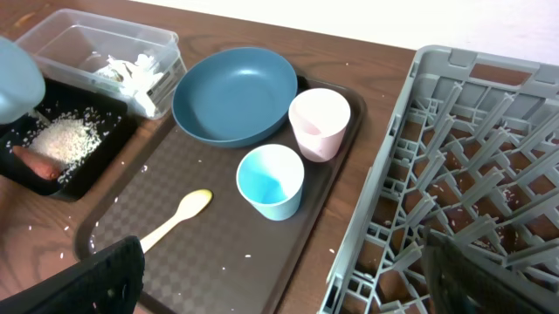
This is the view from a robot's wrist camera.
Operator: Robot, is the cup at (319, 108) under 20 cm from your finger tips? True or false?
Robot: false
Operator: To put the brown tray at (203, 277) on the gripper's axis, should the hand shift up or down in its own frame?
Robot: down
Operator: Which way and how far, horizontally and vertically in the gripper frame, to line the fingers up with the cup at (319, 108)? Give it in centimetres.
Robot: 5.5 cm to the right and 2.9 cm down
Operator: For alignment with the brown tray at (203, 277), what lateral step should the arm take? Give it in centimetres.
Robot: 9.2 cm to the left
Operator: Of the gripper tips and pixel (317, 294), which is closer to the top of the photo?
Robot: the gripper tips
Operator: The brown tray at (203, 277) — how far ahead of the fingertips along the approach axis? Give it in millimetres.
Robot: approx. 181 mm
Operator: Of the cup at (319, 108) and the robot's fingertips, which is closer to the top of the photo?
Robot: the cup at (319, 108)
